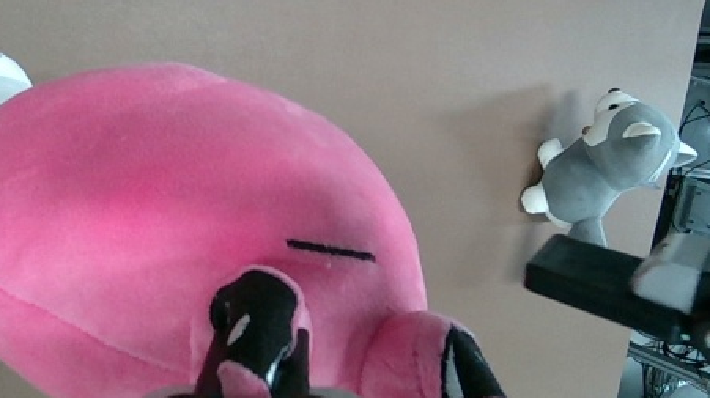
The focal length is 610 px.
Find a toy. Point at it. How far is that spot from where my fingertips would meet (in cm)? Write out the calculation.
Where the fingertips would meet: pixel (259, 386), depth ~ 16.4 cm
Toy: pixel (630, 145), depth ~ 74.9 cm
Forward = object depth - fingertip depth = 74.9 - 16.4 = 58.5 cm
Right of the fingertips ~ 42.1 cm
Down from the fingertips ~ -7.6 cm
Distance = sqrt(forward**2 + right**2 + down**2) = sqrt(58.5**2 + 42.1**2 + (-7.6)**2) = 72.5 cm
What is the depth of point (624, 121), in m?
0.761
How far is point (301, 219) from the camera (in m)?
0.176
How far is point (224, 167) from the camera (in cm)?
18.1
